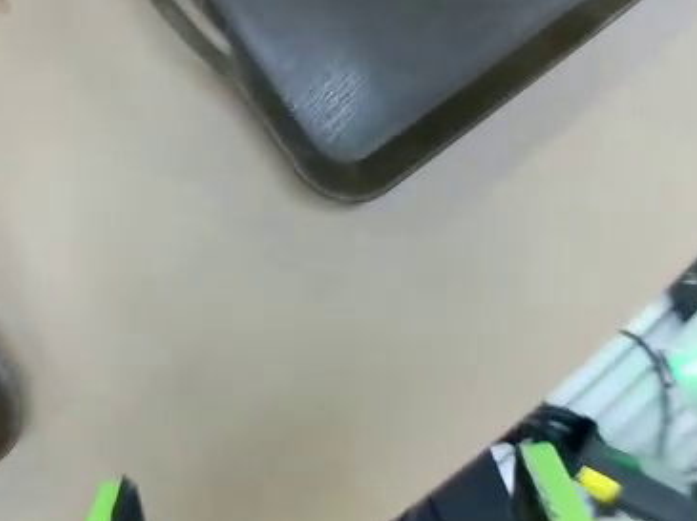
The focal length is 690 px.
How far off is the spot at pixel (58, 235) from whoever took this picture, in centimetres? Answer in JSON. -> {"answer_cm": 32.2}
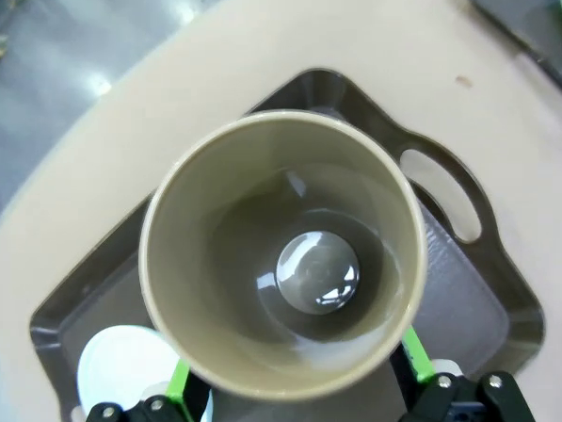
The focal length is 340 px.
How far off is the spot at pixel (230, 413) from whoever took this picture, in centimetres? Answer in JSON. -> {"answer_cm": 23.2}
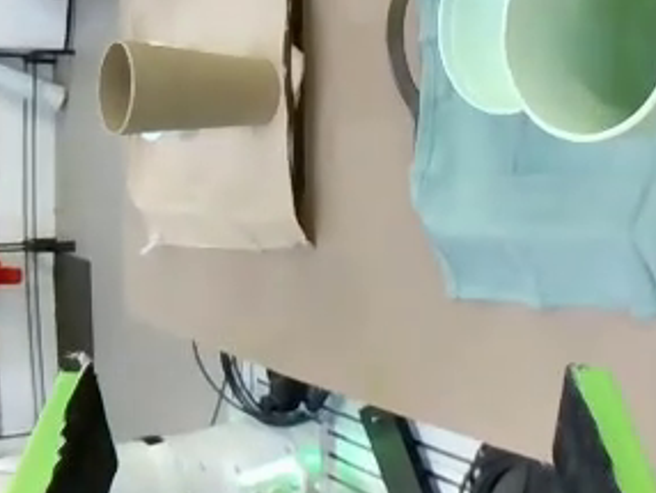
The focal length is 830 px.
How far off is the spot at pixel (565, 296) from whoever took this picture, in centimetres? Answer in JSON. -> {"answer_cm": 52.4}
